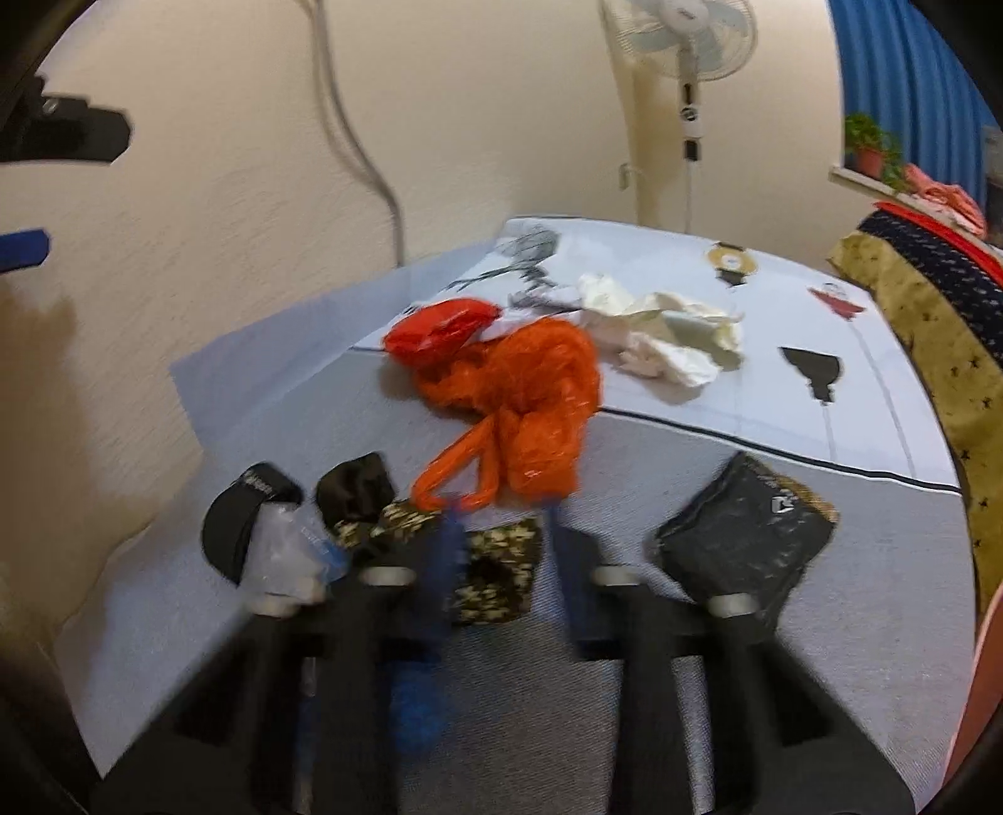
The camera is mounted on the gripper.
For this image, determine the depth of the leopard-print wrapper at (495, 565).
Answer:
Approx. 106 millimetres.
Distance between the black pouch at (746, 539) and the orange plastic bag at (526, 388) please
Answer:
Approx. 123 millimetres.
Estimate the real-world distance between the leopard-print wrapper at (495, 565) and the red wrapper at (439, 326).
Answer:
Approx. 146 millimetres.
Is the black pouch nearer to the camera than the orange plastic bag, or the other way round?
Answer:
The black pouch.
